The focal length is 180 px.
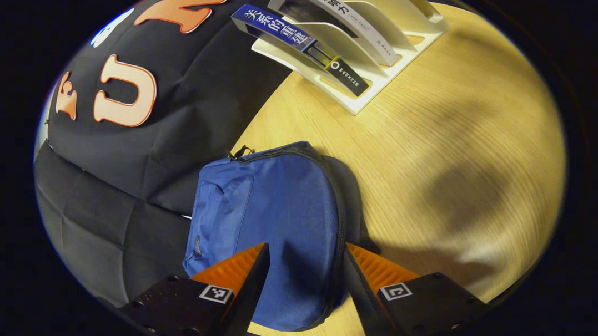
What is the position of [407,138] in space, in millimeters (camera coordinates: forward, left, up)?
(167, -119, 37)

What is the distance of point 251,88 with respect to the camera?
1.849 ft

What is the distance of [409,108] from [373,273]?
0.198 meters

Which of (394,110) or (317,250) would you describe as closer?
(317,250)

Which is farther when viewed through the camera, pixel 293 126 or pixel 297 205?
pixel 293 126

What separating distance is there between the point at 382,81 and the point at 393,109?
59 millimetres

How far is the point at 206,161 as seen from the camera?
740 millimetres

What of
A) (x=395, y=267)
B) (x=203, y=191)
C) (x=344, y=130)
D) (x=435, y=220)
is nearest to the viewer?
(x=395, y=267)

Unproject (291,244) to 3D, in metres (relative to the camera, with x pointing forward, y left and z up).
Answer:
(0.154, 0.007, -0.082)

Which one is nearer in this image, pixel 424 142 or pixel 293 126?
pixel 424 142

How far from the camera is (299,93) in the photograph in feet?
1.413

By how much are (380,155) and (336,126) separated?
10.4cm

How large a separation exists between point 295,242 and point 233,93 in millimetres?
599

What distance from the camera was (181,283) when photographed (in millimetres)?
57

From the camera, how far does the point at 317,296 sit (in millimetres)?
111

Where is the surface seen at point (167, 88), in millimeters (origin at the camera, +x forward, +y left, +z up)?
(415, 434, 303)

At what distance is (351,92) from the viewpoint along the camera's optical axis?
0.235 m

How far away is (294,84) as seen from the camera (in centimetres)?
48.7

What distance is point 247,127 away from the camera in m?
0.674

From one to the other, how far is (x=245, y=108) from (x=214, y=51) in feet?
0.948

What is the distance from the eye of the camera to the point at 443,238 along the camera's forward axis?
4.00 inches

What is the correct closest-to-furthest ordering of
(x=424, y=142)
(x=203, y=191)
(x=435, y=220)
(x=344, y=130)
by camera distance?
(x=435, y=220) → (x=424, y=142) → (x=344, y=130) → (x=203, y=191)

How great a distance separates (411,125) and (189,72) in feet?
1.999
